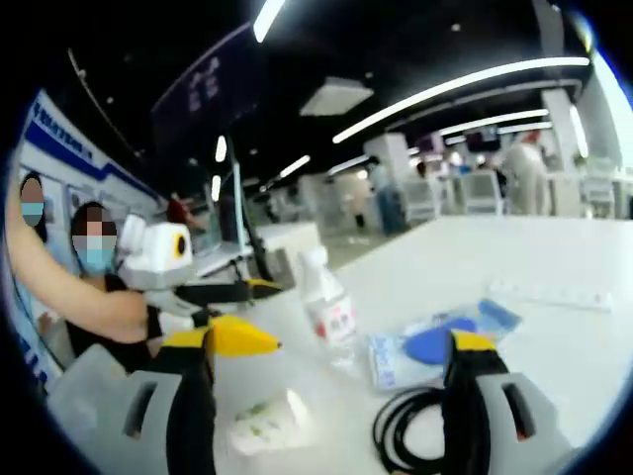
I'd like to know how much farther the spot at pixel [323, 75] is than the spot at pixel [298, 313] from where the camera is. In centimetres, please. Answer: 185.7 cm
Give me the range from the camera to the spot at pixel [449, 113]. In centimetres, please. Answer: 394.6 cm
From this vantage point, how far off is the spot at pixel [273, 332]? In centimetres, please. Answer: 39.3 cm
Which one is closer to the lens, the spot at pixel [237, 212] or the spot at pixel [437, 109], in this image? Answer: The spot at pixel [237, 212]
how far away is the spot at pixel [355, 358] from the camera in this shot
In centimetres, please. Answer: 26.5 cm
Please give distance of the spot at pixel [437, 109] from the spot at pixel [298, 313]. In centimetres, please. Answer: 556.7 cm
